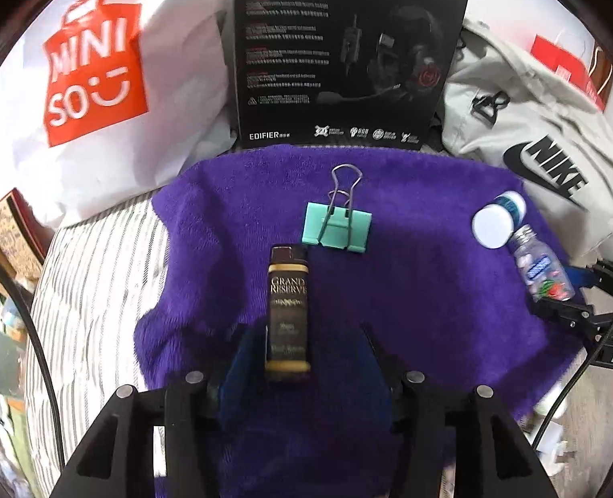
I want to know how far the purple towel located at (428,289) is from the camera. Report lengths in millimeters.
From the lens, the purple towel located at (428,289) is about 150mm away.
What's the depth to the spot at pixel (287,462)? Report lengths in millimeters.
Along the camera's viewing axis, the spot at pixel (287,462) is 86mm out.
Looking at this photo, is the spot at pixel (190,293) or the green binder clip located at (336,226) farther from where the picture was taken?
Depth comparison of the spot at pixel (190,293) and the green binder clip located at (336,226): the farther is the green binder clip located at (336,226).
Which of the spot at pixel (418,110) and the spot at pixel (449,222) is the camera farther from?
Measured from the camera, the farther of the spot at pixel (418,110) and the spot at pixel (449,222) is the spot at pixel (418,110).
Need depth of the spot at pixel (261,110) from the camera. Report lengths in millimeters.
The spot at pixel (261,110) is at a depth of 201mm.
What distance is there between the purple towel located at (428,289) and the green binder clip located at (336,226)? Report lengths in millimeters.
From the purple towel located at (428,289) to the green binder clip located at (336,226) it is 76mm.
